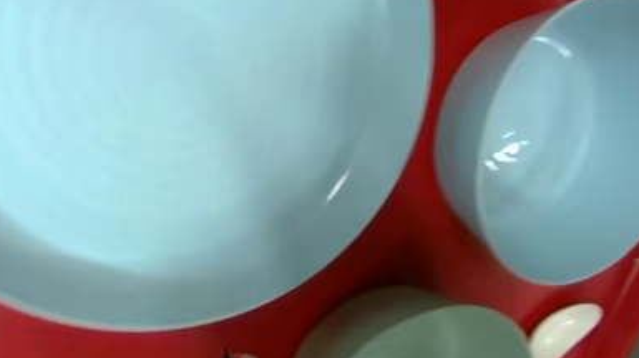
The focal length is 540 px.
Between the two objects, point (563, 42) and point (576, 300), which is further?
point (576, 300)

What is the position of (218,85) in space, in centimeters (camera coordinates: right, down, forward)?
(-3.6, -3.3, 19.8)

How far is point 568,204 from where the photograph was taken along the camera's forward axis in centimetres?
26.5

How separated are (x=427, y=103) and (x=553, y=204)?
90mm

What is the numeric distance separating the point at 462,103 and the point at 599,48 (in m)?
0.082

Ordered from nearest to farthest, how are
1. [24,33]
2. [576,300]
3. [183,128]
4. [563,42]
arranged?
[24,33] < [183,128] < [563,42] < [576,300]

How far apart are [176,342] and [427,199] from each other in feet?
0.413

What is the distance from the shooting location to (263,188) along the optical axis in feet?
0.700

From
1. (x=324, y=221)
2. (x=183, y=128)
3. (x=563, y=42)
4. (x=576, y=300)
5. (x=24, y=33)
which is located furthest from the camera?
(x=576, y=300)

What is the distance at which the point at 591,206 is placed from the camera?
258 mm

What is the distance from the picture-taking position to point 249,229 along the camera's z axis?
0.705 feet

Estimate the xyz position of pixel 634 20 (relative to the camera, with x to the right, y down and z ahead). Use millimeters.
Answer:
(127, -64, 217)

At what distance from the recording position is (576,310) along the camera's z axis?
0.304 meters

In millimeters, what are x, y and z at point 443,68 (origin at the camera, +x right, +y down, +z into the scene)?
(53, -47, 233)

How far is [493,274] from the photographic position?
0.276 metres

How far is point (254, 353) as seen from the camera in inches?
9.18

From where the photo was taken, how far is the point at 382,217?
0.789 feet

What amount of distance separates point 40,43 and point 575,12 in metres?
0.192

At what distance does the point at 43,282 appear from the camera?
180 millimetres

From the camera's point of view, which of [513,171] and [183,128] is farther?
[513,171]

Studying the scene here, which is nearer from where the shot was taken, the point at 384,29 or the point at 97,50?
the point at 97,50

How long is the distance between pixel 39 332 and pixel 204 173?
0.084 meters

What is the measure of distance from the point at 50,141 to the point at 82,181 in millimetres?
17
